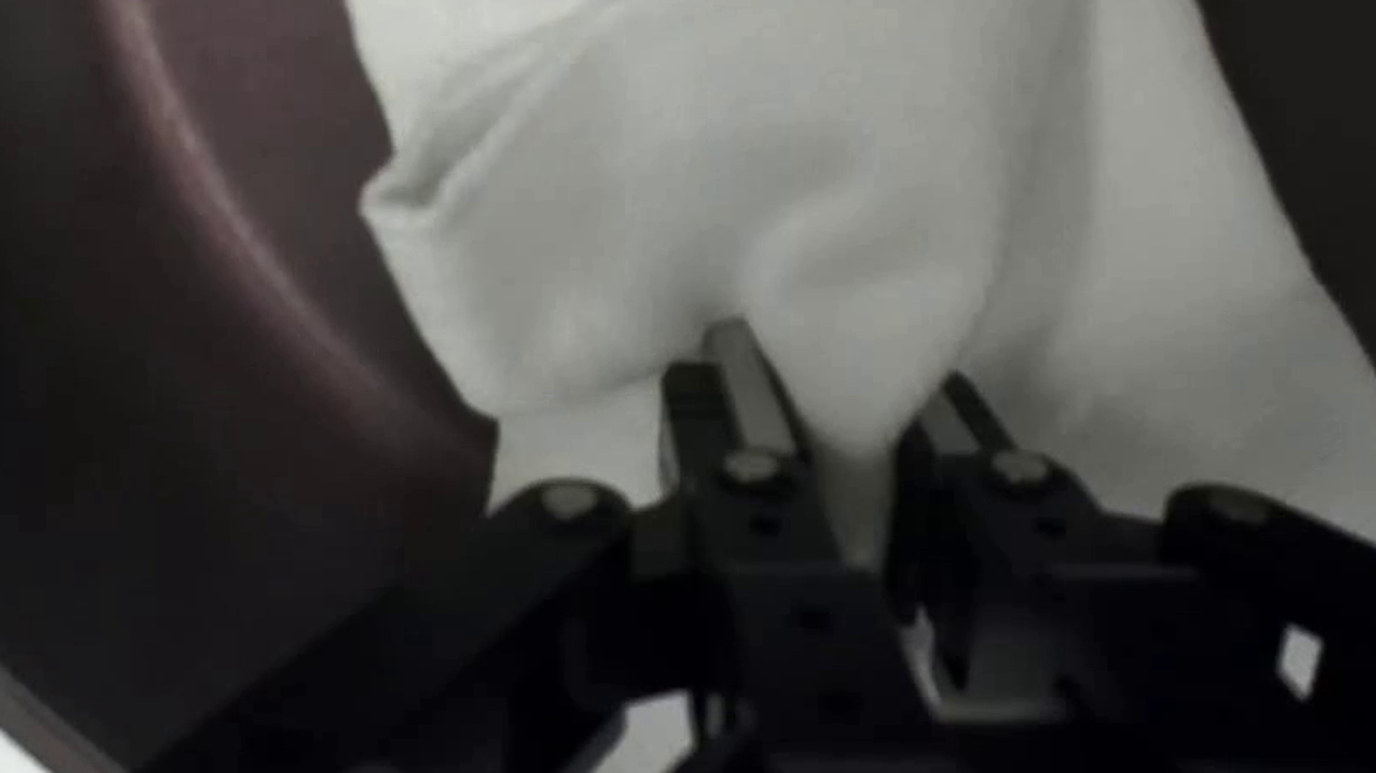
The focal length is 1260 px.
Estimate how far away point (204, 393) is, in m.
0.185
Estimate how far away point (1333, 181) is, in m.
0.175
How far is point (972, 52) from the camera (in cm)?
14.3
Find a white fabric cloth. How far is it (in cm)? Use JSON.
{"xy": [834, 112], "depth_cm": 14.7}
